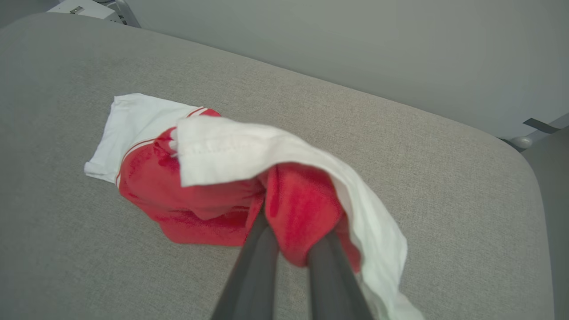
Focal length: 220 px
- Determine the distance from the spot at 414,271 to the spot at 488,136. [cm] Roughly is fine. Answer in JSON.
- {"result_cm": 27}
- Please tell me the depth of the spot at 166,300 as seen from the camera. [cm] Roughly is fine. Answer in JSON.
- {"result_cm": 22}
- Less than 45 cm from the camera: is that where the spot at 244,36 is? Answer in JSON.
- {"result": false}
